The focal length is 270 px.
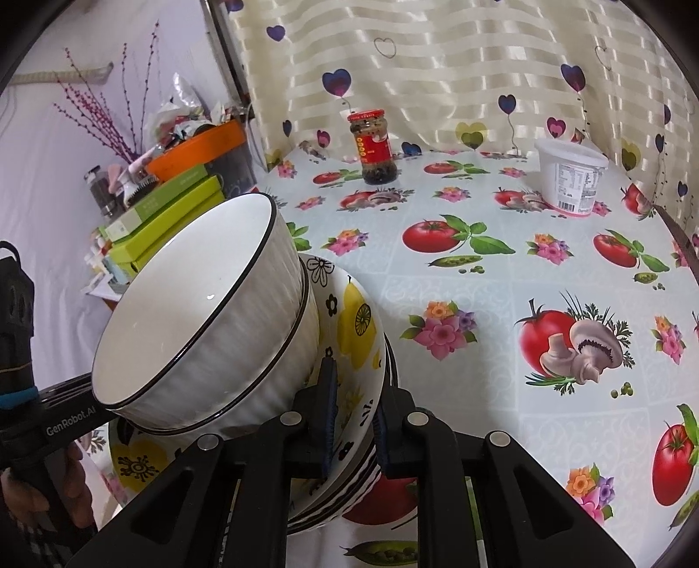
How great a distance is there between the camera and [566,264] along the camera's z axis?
0.688 feet

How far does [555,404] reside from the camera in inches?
5.13

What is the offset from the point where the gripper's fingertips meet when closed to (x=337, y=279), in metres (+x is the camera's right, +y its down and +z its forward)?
(-0.007, -0.046, 0.014)

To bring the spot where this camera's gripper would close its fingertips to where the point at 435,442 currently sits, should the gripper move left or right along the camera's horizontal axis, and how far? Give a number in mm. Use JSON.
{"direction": "right", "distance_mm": 23}

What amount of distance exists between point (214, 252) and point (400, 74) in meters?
0.529

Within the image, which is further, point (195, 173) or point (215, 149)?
point (215, 149)

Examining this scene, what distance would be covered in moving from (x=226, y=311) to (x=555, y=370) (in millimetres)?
205

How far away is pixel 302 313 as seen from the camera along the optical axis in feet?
0.345

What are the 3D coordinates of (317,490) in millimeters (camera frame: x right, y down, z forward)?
(-11, 70, 78)

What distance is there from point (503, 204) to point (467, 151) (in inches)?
10.75

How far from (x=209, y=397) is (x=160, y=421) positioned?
1.00 inches

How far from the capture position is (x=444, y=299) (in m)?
0.225

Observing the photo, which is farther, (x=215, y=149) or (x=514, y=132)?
(x=215, y=149)

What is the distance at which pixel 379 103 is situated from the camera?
461 mm

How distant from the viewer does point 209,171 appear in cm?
54.3

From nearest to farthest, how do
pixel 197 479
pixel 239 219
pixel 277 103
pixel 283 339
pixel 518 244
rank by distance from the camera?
pixel 197 479
pixel 283 339
pixel 239 219
pixel 518 244
pixel 277 103

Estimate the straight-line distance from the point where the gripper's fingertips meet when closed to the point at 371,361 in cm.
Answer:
2.6

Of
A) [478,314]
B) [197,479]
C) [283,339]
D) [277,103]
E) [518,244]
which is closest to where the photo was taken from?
[197,479]

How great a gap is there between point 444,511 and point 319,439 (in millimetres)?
42

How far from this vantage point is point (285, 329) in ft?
0.312

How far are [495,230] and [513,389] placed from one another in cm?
20.1

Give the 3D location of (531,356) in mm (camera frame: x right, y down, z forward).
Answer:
(135, 44, 162)

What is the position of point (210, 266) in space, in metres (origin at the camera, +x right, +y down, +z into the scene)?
(-0.081, -0.018, 0.142)

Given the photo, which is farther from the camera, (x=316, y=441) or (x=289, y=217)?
(x=289, y=217)

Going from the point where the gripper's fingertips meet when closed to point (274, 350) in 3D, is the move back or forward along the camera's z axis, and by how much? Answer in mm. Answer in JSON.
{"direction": "back", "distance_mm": 39}

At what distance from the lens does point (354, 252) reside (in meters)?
0.311

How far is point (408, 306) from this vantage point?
230 mm
